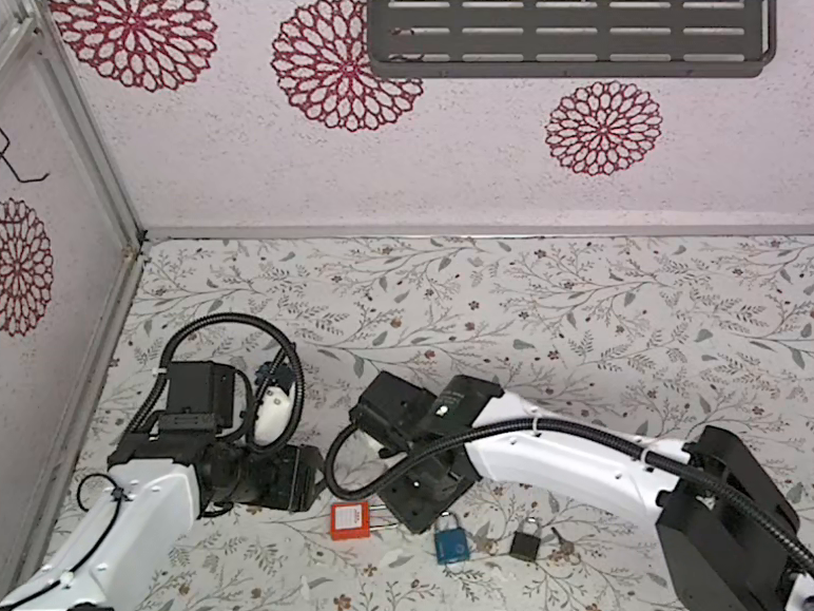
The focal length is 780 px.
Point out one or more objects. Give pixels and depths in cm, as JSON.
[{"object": "black small padlock", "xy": [527, 548], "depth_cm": 91.5}]
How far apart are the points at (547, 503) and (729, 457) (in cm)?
42.6
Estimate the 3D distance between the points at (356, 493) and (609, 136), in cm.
69.2
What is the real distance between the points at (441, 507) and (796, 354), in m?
0.579
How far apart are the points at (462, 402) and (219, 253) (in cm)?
67.9
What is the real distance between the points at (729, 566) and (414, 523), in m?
0.359
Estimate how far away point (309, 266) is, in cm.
119.6
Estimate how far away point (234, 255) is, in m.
1.211
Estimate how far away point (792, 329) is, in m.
1.123
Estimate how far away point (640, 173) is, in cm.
121.2
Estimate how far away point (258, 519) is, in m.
0.940
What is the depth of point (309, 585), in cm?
89.0
